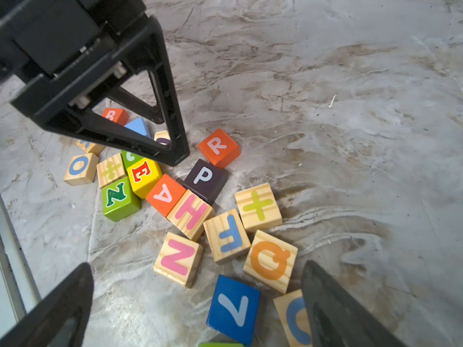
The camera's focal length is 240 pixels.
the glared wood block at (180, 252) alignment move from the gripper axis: 1.4 centimeters left, 6.9 centimeters down.
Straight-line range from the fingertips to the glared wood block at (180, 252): 9.7 centimeters.
